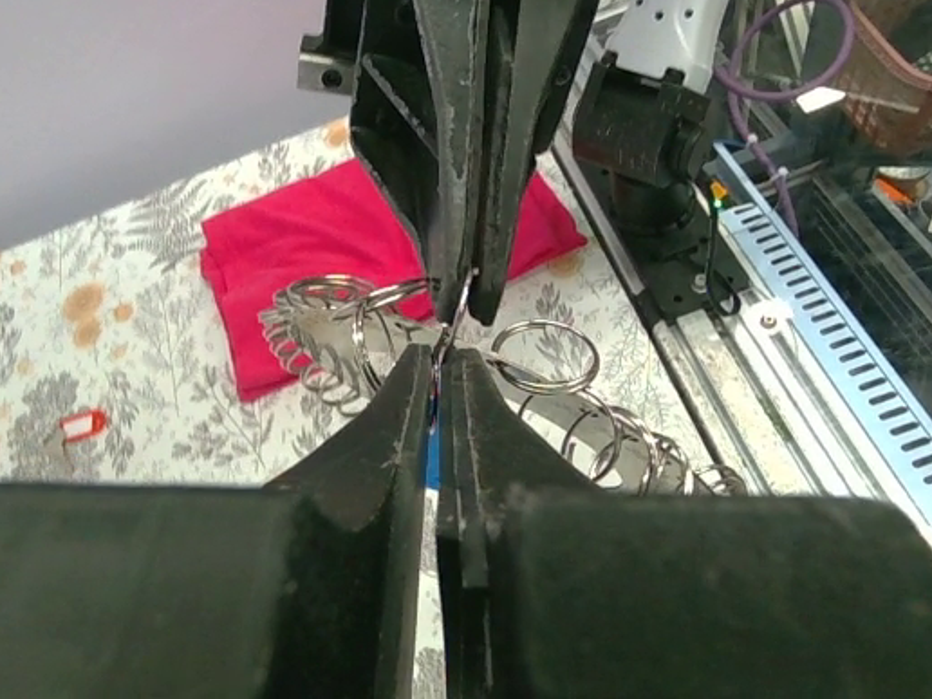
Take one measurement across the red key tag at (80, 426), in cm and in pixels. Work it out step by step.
Actual size ≈ 4.2 cm
Edges: (63, 432), (107, 417)
Size in pixels = √((107 - 63)² + (432 - 417)²) = 46 px
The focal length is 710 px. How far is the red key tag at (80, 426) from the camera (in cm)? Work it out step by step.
Distance = focal length · actual size / size in pixels = 710 · 4.2 / 46 = 64.8 cm
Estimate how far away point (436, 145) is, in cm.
16.0
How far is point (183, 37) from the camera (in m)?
0.692
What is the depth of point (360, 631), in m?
0.054
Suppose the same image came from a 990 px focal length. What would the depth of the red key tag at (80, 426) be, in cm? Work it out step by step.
Distance = focal length · actual size / size in pixels = 990 · 4.2 / 46 = 90.4 cm
